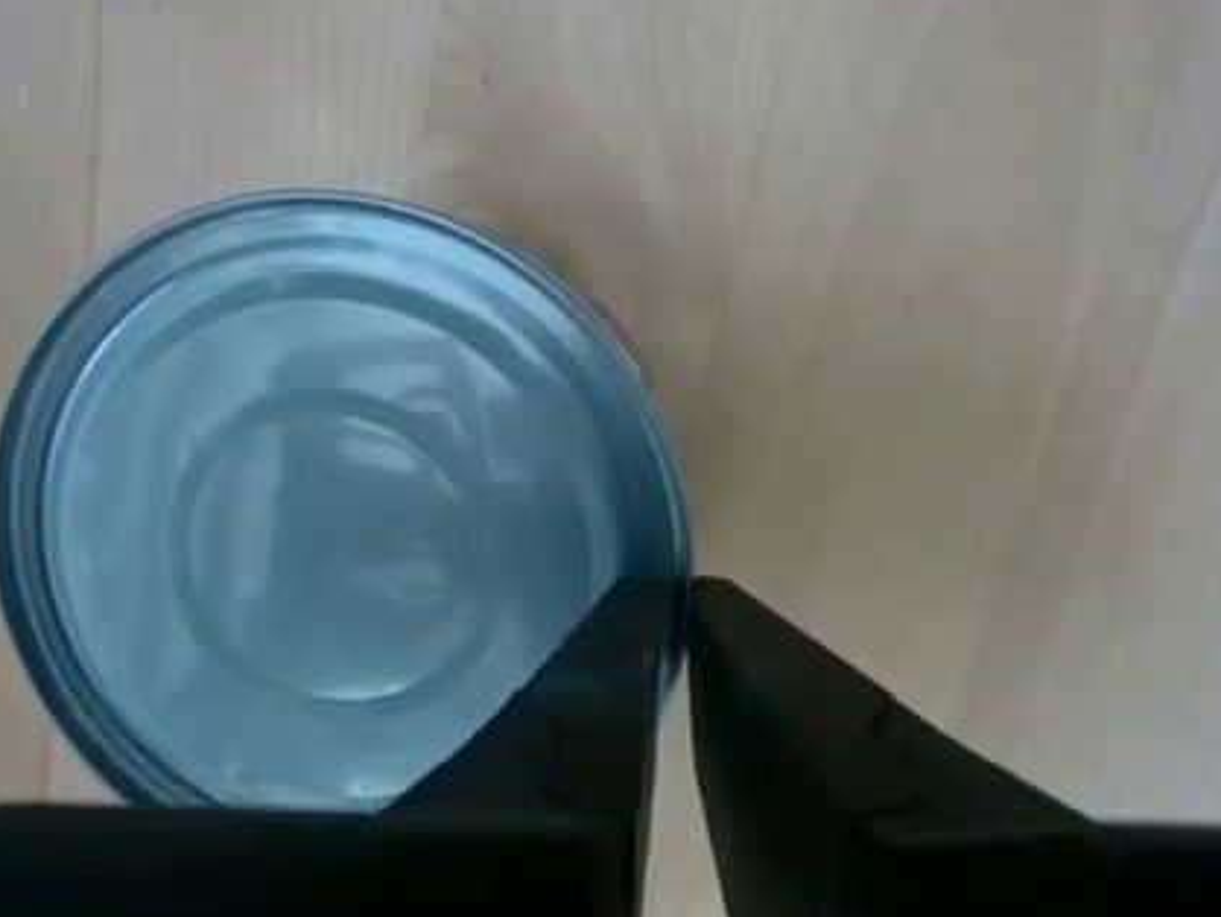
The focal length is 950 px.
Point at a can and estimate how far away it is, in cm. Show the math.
Pixel: (334, 489)
Edge pixels: (39, 689), (566, 287)
Apparent size = √((566 − 39)² + (689 − 287)²) = 663 px
Real size ≈ 7.6 cm
Depth = focal length × real size ÷ apparent size = 950 × 7.6 ÷ 663 = 10.9 cm
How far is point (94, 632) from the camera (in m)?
0.11
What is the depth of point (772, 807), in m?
0.07
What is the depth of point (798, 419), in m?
0.13
